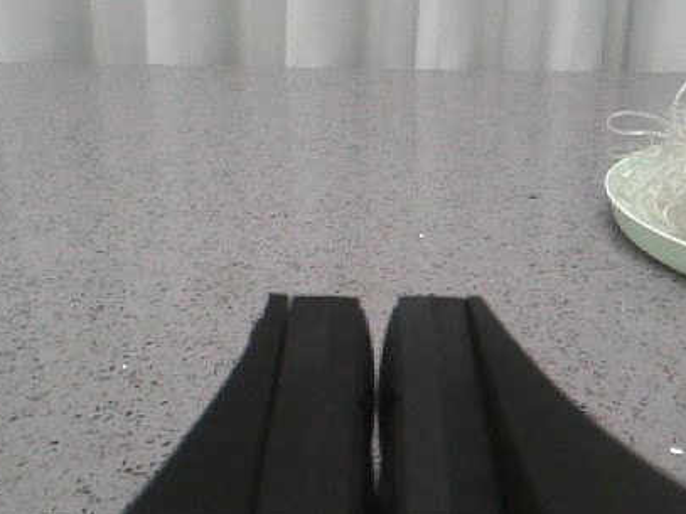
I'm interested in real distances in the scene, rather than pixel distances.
- dist the spot at pixel (x=430, y=418) to the spot at pixel (x=423, y=80): 0.678 meters
- distance between the spot at pixel (x=639, y=341) and the spot at pixel (x=24, y=334): 0.240 meters
- the spot at pixel (x=587, y=366) distance from the spot at pixel (x=34, y=331): 0.213 meters
- camera-to-spot at pixel (x=430, y=418) distance: 0.091 meters
